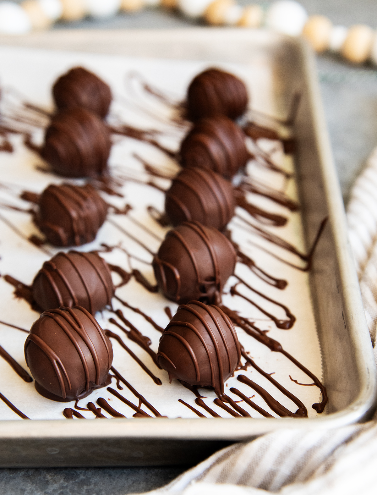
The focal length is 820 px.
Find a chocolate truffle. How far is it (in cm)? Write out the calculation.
Position in the image: (199, 346)
Edges: (185, 305), (219, 396)
Apparent size = √((219 − 185)² + (396 − 305)²) = 97 px
Real size ≈ 3.3 cm
Depth = focal length × real size ÷ apparent size = 820 × 3.3 ÷ 97 = 27.9 cm
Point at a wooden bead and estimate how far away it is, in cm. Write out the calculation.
Position in the image: (358, 43)
Edges: (352, 61), (364, 24)
Apparent size = √((364 − 352)² + (61 − 24)²) = 39 px
Real size ≈ 2.2 cm
Depth = focal length × real size ÷ apparent size = 820 × 2.2 ÷ 39 = 46.3 cm
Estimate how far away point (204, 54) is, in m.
0.443
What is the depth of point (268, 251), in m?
0.339
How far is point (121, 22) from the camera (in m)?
0.495
